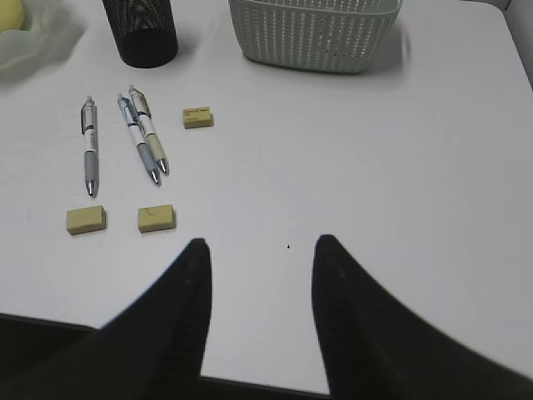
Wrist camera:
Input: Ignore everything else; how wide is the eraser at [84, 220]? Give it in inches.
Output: It measures about 0.9 inches.
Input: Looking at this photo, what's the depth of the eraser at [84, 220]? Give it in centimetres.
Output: Somewhere near 36.8 centimetres.
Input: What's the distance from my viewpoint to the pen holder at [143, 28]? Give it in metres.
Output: Approximately 0.477 metres.
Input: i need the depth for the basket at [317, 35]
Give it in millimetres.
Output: About 464 millimetres.
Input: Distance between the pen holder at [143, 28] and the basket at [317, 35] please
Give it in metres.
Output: 0.201 metres or so.
